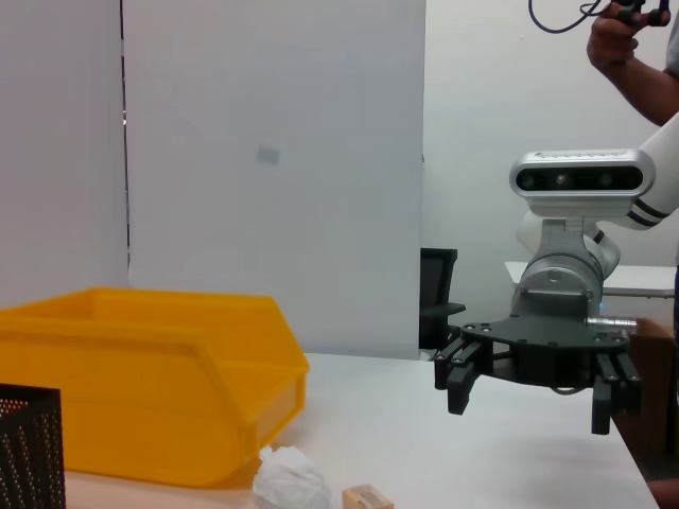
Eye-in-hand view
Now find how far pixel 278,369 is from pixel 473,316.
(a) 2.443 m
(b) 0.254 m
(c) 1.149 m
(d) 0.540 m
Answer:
a
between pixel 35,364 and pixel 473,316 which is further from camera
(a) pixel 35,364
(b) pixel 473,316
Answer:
b
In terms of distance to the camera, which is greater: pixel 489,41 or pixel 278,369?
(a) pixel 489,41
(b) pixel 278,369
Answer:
a
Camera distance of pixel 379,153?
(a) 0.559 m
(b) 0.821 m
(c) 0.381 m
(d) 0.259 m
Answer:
b
